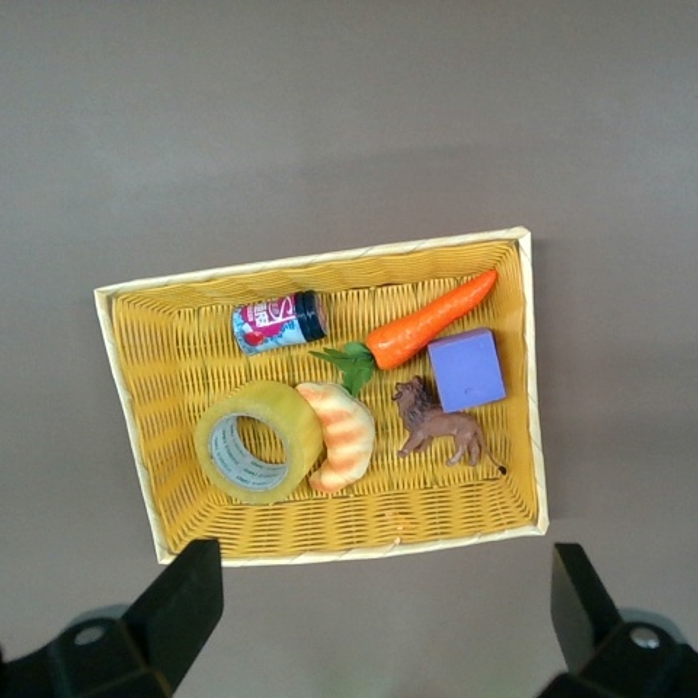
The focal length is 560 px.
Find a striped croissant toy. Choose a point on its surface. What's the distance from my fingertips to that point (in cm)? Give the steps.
Where the fingertips would meet: at (392, 556), depth ≈ 16.4 cm
Striped croissant toy: at (346, 420), depth ≈ 54.5 cm
Ahead = object depth − fingertip depth = 54.5 − 16.4 = 38.1 cm
Right of the fingertips ≈ -6.9 cm
Down from the fingertips ≈ 0.8 cm
Distance = √(ahead² + right² + down²) = √(38.1² + (-6.9)² + 0.8²) = 38.7 cm
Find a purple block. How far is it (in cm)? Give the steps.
Location: (466, 367)
Opposite edges: (458, 334), (475, 405)
Apparent size = √((475 − 458)² + (405 − 334)²) = 73 px
Physical size ≈ 6.7 cm
Depth = focal length × physical size / apparent size = 560 × 6.7 / 73 = 51.4 cm
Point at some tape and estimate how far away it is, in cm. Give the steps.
Location: (233, 468)
Opposite edges: (215, 484), (302, 397)
Apparent size = √((302 − 215)² + (484 − 397)²) = 123 px
Physical size ≈ 12.0 cm
Depth = focal length × physical size / apparent size = 560 × 12.0 / 123 = 54.6 cm
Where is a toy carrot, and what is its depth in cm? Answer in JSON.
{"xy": [394, 342], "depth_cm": 52.8}
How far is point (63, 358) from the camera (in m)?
0.575
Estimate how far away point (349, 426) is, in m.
0.545
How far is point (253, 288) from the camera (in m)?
0.526
